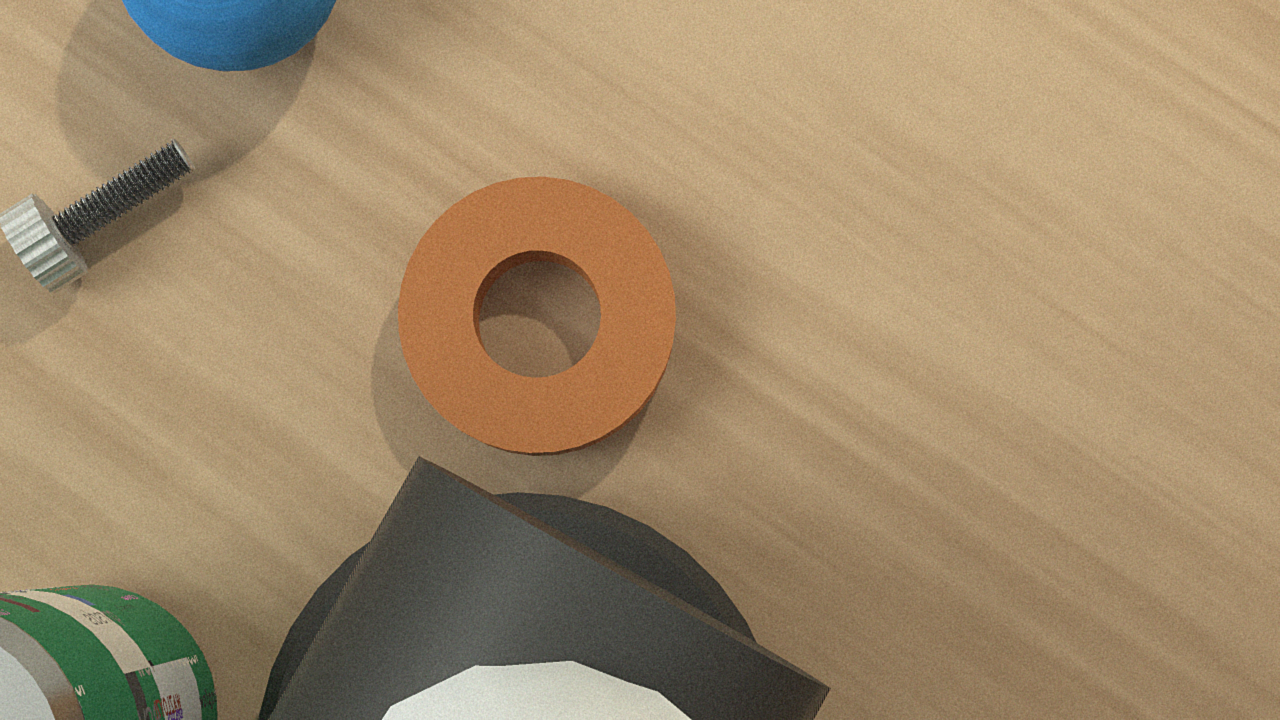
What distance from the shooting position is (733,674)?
0.35 metres

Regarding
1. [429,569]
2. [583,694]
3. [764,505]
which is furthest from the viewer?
[764,505]

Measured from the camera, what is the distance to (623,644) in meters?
0.35

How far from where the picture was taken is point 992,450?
1.637 feet

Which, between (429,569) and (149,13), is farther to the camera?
(149,13)

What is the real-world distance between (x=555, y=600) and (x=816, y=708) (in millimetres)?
69

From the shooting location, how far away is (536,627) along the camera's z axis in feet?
1.14

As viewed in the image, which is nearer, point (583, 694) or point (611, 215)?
point (583, 694)

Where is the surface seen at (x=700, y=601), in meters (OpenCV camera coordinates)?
(0.014, 0.057, 0.461)

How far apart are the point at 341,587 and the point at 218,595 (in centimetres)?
5.1

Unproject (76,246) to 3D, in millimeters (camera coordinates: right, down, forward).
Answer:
(-146, -29, 502)

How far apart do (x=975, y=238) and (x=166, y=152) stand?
0.21m

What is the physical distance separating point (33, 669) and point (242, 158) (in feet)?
0.57

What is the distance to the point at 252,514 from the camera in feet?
1.63

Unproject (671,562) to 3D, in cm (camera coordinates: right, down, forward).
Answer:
(0.8, 4.8, 46.1)

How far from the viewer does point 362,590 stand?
0.37 meters

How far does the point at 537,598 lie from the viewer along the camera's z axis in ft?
1.14

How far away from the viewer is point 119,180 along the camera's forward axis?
490 mm

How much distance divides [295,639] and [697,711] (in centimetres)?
14.3

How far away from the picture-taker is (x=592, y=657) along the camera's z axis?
0.35 m

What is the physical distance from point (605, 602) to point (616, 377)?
14.0 centimetres

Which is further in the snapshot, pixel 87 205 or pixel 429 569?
pixel 87 205

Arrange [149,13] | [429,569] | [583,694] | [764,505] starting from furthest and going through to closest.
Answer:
[764,505] > [149,13] > [429,569] > [583,694]
